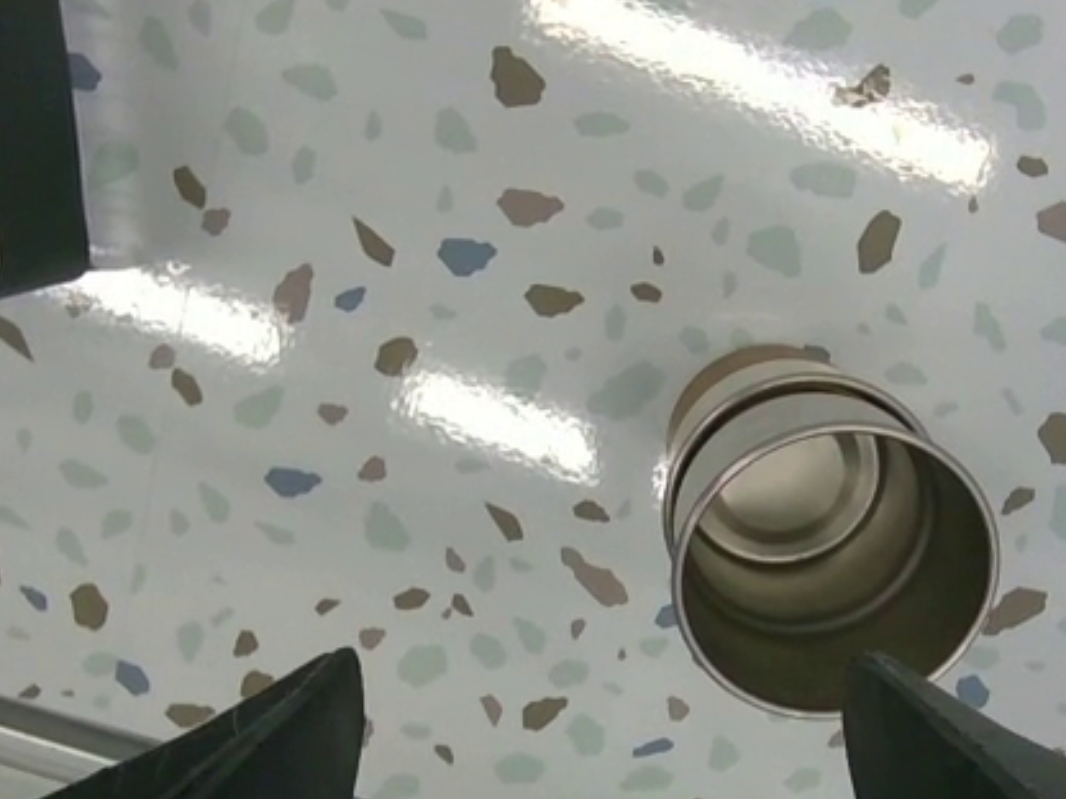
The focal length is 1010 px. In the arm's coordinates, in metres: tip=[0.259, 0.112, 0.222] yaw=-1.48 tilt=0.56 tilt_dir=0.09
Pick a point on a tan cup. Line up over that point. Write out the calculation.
Tan cup: at (831, 539)
Where the gripper would land: (609, 409)
Offset right in the picture ≈ 0.069 m
Offset up in the picture ≈ -0.031 m
Picture right, in the arm's axes = (cos(yaw), sin(yaw)) = (cos(-1.48), sin(-1.48)) = (0.091, -0.996)
Picture up, in the arm's axes = (-sin(yaw), cos(yaw)) = (0.996, 0.091)
Move = offset right · picture right + offset up · picture up = 0.069 · (0.091, -0.996) + (-0.031) · (0.996, 0.091) = (-0.025, -0.072) m
New position = tip + move = (0.259, 0.112) + (-0.025, -0.072) = (0.234, 0.040) m
Distance to move = √((-0.025)² + (-0.072)²) = 0.076 m
Lined up before the move (within 0.02 m)? 0.076 ≥ 0.02, so no
